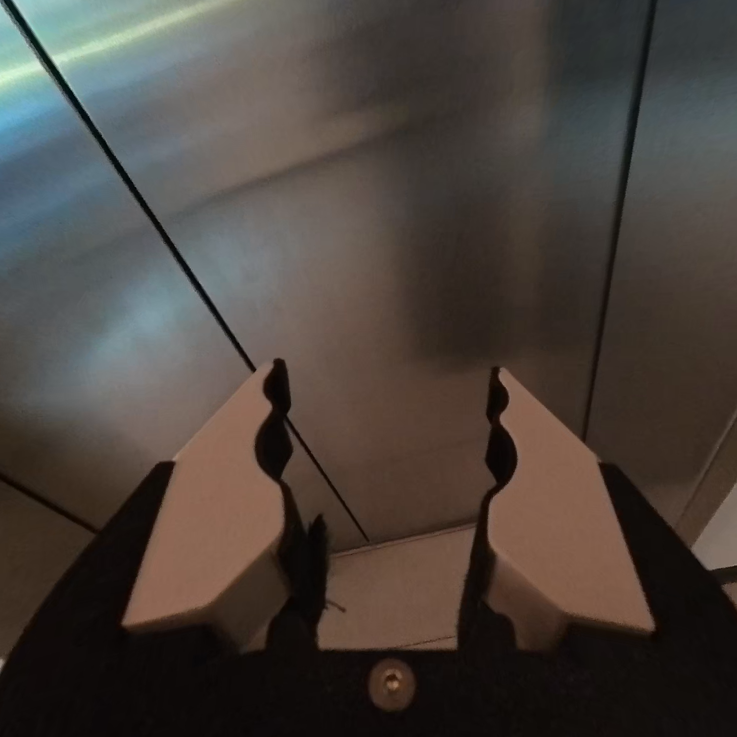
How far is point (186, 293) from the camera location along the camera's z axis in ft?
1.821

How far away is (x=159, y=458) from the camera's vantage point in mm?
765

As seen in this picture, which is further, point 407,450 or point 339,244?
point 407,450

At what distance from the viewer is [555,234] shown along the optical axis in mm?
528

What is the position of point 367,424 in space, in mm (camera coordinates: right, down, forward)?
(2, 108, 738)

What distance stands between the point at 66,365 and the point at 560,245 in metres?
0.724

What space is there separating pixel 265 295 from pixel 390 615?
782 millimetres

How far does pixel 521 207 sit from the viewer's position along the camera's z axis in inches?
19.78

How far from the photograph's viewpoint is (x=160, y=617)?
0.058 m

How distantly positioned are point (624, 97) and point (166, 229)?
523 mm

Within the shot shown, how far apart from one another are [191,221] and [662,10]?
517mm

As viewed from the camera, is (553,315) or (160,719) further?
(553,315)

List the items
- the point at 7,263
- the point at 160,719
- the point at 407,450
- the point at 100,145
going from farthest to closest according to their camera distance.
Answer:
1. the point at 407,450
2. the point at 7,263
3. the point at 100,145
4. the point at 160,719

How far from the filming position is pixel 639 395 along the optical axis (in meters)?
0.719

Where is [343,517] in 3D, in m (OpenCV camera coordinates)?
(-0.058, 0.368, 0.947)

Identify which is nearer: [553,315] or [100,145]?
[100,145]

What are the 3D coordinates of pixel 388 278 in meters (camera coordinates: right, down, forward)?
(0.030, -0.118, 0.555)

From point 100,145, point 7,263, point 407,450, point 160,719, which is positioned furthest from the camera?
point 407,450

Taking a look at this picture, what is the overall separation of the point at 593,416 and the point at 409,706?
0.841 m

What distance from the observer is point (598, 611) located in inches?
2.22

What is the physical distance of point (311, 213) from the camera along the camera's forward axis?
497 millimetres

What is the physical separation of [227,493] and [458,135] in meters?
0.477

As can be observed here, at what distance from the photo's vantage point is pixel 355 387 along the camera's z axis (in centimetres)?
67.7
